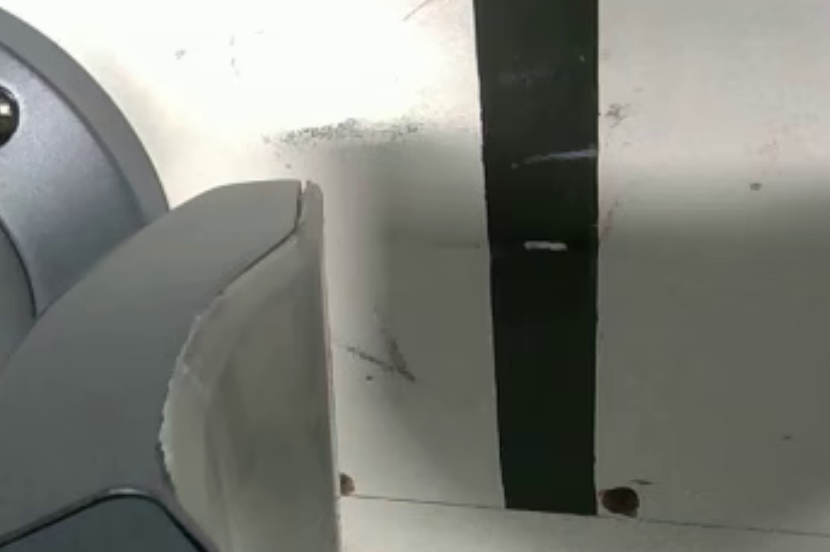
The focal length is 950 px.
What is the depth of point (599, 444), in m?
0.198
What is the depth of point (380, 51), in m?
0.165
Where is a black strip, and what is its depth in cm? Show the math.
Location: (539, 133)
Edge pixels: (481, 134), (597, 134)
Size in the image = 597 - 481 = 116 px
Real size ≈ 2.0 cm
Distance = focal length × real size / size in the image = 950 × 2.0 / 116 = 16.4 cm
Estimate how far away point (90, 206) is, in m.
0.182
